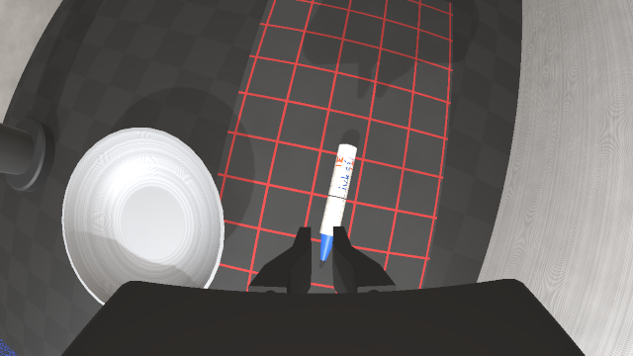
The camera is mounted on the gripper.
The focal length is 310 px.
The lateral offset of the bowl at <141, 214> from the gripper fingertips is 18 centimeters left.
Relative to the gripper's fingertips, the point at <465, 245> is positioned 15 centimeters right, 7 centimeters down and 12 centimeters forward.
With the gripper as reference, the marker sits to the right.
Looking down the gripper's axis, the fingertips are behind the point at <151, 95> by 15 centimeters.
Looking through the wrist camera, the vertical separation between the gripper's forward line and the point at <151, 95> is 8 centimeters up.
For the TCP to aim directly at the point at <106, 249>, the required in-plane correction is 21 centimeters left and 6 centimeters down.
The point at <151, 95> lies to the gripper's left.
